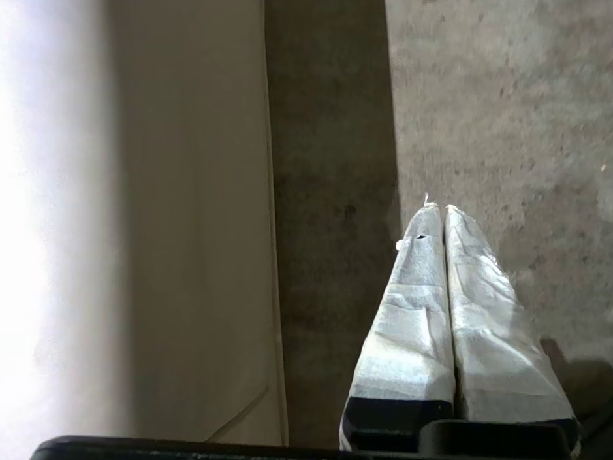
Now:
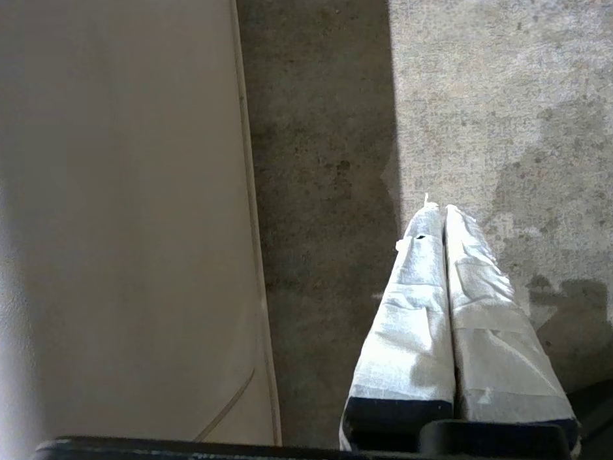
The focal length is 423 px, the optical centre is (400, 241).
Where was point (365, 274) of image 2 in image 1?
[368, 308]
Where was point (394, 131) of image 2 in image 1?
[396, 179]
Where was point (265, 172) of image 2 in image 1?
[279, 216]
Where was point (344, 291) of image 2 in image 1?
[349, 325]
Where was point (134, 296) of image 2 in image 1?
[190, 281]
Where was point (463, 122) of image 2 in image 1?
[456, 171]
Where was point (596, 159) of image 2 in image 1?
[575, 202]
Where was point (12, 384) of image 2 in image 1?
[116, 321]
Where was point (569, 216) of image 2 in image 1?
[554, 253]
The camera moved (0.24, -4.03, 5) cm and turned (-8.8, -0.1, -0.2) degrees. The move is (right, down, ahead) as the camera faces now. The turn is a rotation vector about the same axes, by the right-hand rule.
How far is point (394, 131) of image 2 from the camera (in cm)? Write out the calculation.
In image 1: (396, 179)
Lens distortion: small
Corrected for the turn = (396, 179) rotated by (8.8, 0.1, 0.2) degrees = (397, 111)
Disparity in y = 111 - 131 = -20 px
Pixels from centre = 111 - 241 = -130 px
Depth = (focal length * move down - pixels from centre * move ahead) / disparity = (423 * (-4.03) - (-130) * 5) / (-20) = (-1704.69 - (-650)) / (-20) = -1054.69 / (-20) = 52.7 cm
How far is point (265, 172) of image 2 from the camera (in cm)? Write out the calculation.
In image 1: (279, 216)
Lens distortion: small
Corrected for the turn = (279, 216) rotated by (8.8, 0.1, 0.2) degrees = (277, 149)
Disparity in y = 149 - 172 = -23 px
Pixels from centre = 149 - 241 = -92 px
Depth = (focal length * move down - pixels from centre * move ahead) / disparity = (423 * (-4.03) - (-92) * 5) / (-23) = (-1704.69 - (-460)) / (-23) = -1244.69 / (-23) = 54.1 cm
